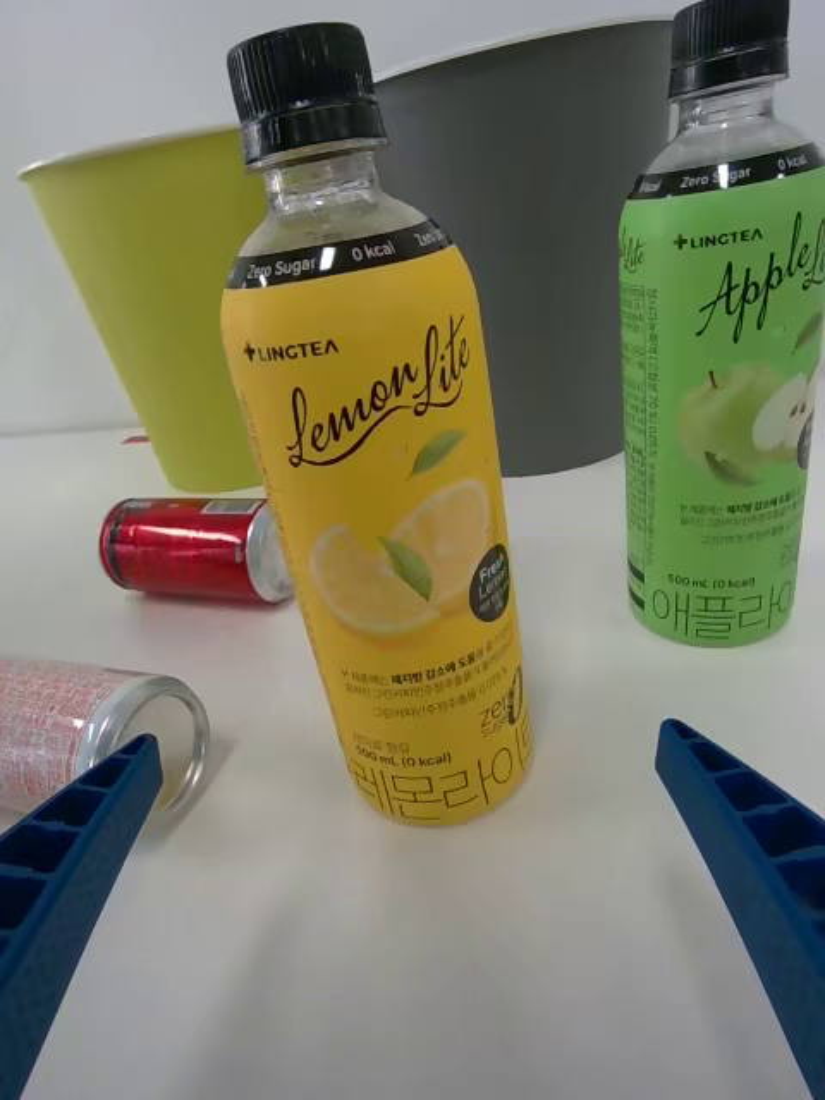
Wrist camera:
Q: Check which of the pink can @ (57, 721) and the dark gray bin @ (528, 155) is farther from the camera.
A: dark gray bin
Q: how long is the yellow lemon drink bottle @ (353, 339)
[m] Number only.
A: 0.203
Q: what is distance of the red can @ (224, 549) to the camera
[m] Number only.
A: 0.330
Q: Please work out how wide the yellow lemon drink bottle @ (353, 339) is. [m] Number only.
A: 0.057
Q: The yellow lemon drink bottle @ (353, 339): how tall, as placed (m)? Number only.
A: 0.203
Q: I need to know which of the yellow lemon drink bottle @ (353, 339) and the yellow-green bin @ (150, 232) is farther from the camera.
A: yellow-green bin
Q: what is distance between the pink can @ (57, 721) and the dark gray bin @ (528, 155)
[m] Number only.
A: 0.331
